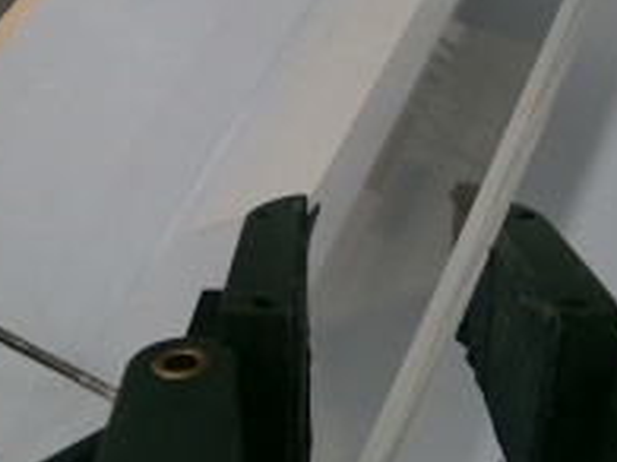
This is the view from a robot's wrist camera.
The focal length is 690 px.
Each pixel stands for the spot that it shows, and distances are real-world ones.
what is distance between pixel (381, 26) and pixel (346, 90)
41 millimeters
what is distance between pixel (602, 194) and pixel (109, 169)
236 millimeters
what is distance between pixel (473, 457) and pixel (555, 194)
101 millimeters
How do pixel (109, 169) and pixel (555, 194) compare, which is closer to the camera?
pixel (555, 194)
From where this photo was taken, how far away is pixel (473, 457)?
219 millimeters
Of the two, pixel (381, 26) and pixel (602, 194), which one is farther back?
pixel (381, 26)
distance from camera to pixel (346, 90)?
319 millimeters
Estimate the camera's range to pixel (479, 441).
221 millimeters
